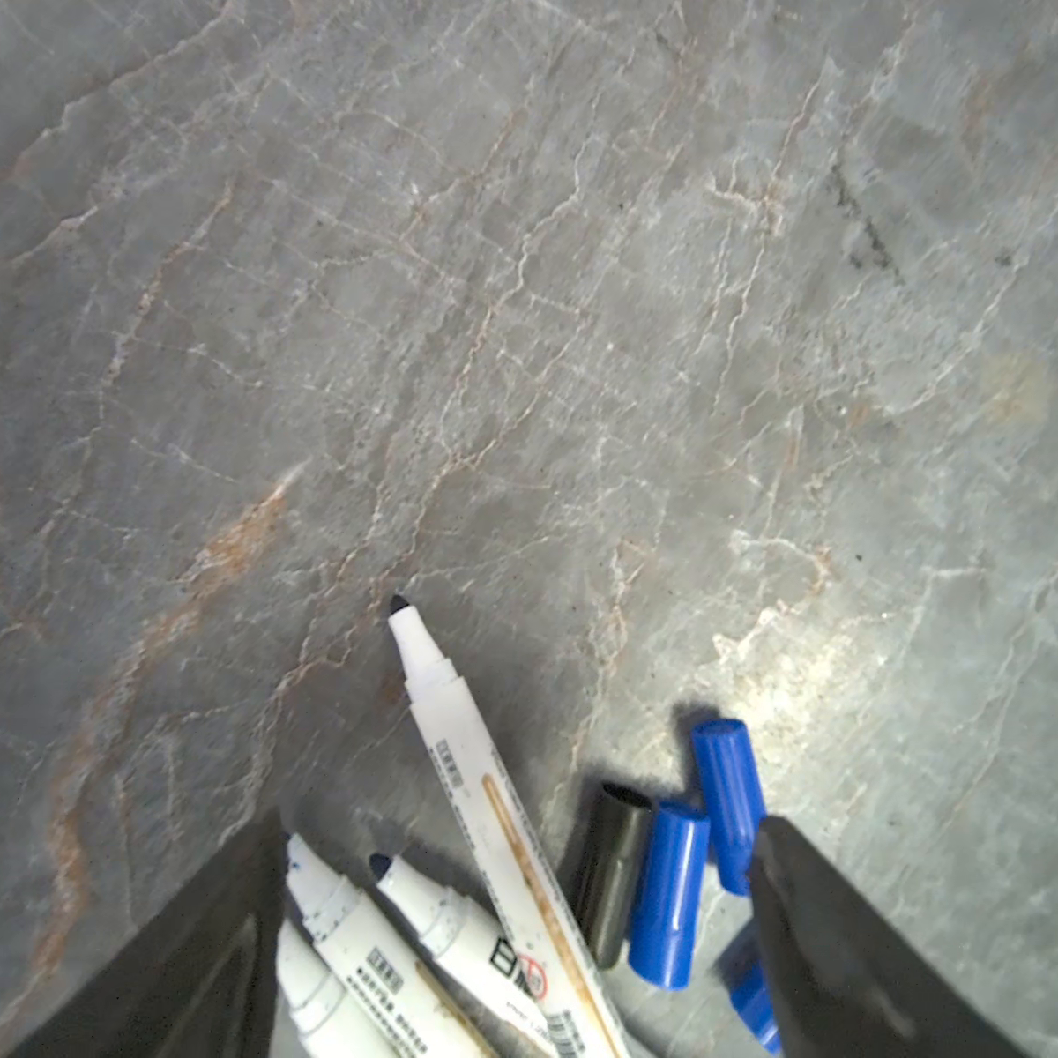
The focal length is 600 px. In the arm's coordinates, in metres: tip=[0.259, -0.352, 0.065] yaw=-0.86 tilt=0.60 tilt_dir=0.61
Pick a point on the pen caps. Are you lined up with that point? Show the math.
Pen caps: at (669, 888)
Where the gripper would land if lowered straight down: (483, 780)
Error right in the picture ≈ 0.042 m
Error up in the picture ≈ -0.022 m
Picture right, in the arm's axes = (cos(yaw), sin(yaw)) = (cos(-0.86), sin(-0.86)) = (0.652, -0.758)
Picture up, in the arm's axes = (-sin(yaw), cos(yaw)) = (0.758, 0.652)
Move = error right · picture right + error up · picture up = 0.042 · (0.652, -0.758) + (-0.022) · (0.758, 0.652) = (0.011, -0.046) m
Goal = tip + move = (0.259, -0.352) + (0.011, -0.046) = (0.270, -0.398) m
Distance to move = √(0.011² + (-0.046)²) = 0.047 m
Lined up (within 0.02 m)? 0.047 ≥ 0.02, so no
